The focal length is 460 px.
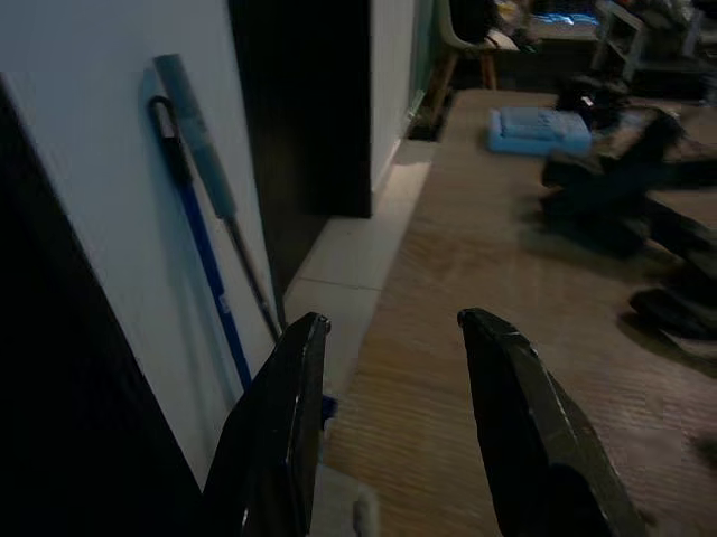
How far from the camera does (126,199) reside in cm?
50.3

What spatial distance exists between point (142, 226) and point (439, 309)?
0.425m

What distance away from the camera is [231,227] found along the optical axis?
0.605 m

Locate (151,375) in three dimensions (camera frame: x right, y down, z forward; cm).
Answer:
(-27.4, 14.2, 59.7)

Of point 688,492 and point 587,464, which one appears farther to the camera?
point 688,492

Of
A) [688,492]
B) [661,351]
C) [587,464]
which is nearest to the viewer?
[587,464]

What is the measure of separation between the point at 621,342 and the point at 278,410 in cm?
20.6

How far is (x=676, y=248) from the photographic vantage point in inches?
10.73

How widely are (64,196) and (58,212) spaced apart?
16 mm

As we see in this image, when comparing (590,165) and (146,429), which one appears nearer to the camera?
(590,165)

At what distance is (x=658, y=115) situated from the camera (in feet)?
0.939

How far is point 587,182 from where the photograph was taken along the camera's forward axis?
0.294 meters

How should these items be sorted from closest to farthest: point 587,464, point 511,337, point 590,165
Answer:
point 587,464 → point 511,337 → point 590,165

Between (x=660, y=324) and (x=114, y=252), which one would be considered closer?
(x=660, y=324)

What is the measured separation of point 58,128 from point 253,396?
1.439ft

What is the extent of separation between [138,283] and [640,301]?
20.18 inches

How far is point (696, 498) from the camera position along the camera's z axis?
16.1 cm

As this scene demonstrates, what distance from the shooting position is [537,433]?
0.225 ft

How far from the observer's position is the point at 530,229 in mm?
304

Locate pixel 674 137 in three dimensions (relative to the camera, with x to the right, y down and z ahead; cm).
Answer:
(19.0, -7.9, 27.9)

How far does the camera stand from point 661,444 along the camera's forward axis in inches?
6.92

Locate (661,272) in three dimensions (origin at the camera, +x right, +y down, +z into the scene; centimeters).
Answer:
(17.7, 0.4, 27.1)
